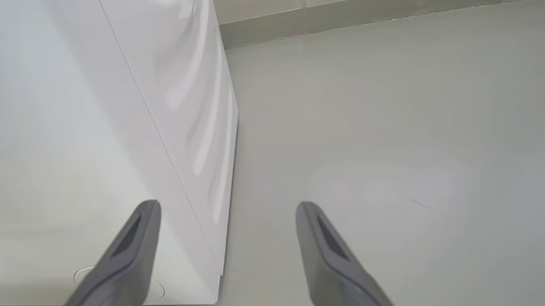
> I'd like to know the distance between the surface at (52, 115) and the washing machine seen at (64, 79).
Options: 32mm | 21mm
32mm
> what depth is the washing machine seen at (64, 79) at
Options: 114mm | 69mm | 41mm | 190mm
190mm
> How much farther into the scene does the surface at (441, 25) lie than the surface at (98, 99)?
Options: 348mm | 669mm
669mm
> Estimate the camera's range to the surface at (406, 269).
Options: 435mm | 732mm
435mm
